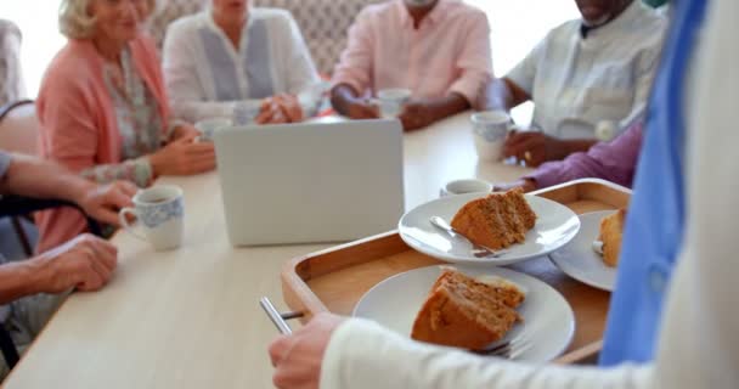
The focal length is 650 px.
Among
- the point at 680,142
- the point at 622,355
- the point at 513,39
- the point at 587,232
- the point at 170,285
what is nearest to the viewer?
the point at 680,142

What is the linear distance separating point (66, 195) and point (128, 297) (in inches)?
23.6

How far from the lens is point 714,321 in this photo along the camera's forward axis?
14.0 inches

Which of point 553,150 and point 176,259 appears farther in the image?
point 553,150

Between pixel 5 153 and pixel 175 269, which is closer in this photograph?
pixel 175 269

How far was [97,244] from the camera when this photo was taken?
108cm

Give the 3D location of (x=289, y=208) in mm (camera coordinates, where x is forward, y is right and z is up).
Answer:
(1099, -134, -23)

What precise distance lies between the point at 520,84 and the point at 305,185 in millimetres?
1077

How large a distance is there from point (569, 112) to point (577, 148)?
22cm

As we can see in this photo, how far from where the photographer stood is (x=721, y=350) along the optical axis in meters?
0.36

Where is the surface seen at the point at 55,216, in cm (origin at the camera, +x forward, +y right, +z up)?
(167, -80, -6)

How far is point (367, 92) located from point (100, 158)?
0.90m

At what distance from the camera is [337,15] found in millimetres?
2902

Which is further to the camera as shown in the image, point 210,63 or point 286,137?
point 210,63

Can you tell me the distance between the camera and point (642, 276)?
18.1 inches

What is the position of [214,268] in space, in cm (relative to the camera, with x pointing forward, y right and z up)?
(108, -26, -12)

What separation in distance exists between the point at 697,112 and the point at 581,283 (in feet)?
1.39

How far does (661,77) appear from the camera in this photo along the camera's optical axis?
16.9 inches

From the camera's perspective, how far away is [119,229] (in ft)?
4.39

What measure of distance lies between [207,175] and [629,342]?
3.89 ft

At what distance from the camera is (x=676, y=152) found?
1.38 feet

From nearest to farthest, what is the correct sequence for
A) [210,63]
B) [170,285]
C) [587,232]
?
[587,232] → [170,285] → [210,63]

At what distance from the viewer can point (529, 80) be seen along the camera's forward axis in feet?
6.38
